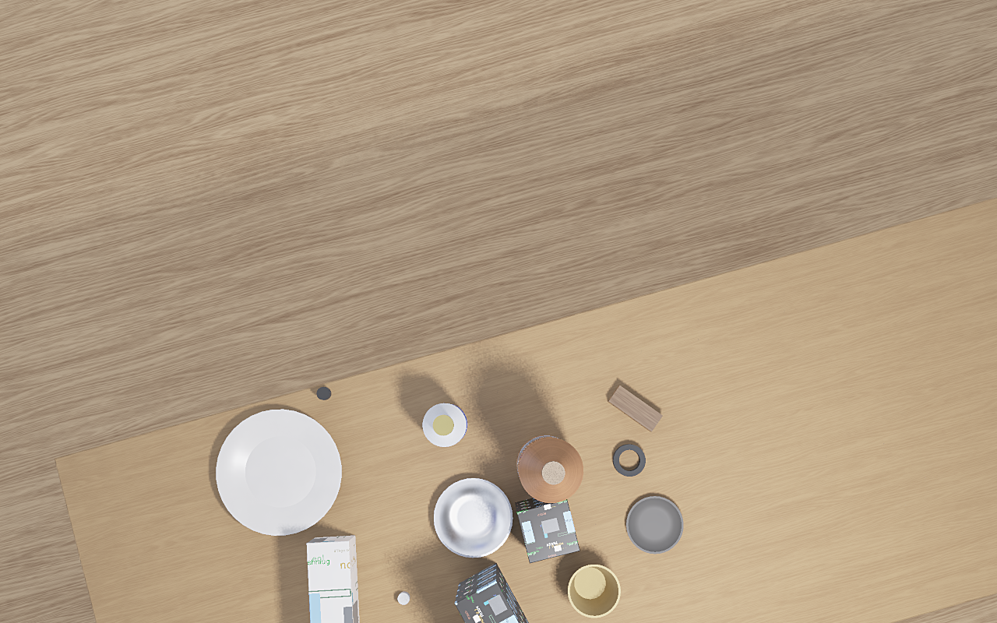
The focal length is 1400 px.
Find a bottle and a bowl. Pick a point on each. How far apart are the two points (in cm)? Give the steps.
Bottle: pixel (549, 469), depth ≈ 181.9 cm
Bowl: pixel (654, 525), depth ≈ 211.9 cm
Offset in the image plane ≈ 20.7 cm
Depth offset = 211.9 - 181.9 = 30.0 cm
Straight-line distance = √(offset in the image plane² + depth offset²) = √(20.7² + 30.0²) = 36.4 cm
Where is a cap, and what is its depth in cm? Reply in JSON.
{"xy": [323, 393], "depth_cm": 211.4}
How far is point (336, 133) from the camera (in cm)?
312.2
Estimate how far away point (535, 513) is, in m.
1.92
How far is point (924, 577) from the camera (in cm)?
211.8
